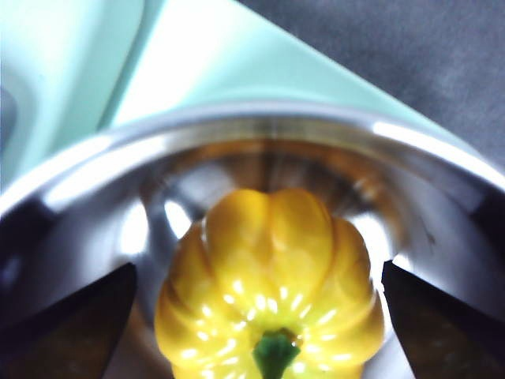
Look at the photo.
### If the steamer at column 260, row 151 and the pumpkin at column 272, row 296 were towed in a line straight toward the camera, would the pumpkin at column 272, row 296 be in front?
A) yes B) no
A

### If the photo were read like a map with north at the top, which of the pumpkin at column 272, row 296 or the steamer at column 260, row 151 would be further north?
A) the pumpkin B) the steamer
B

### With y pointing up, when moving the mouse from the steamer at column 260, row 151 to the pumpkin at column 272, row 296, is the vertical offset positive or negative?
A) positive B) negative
B

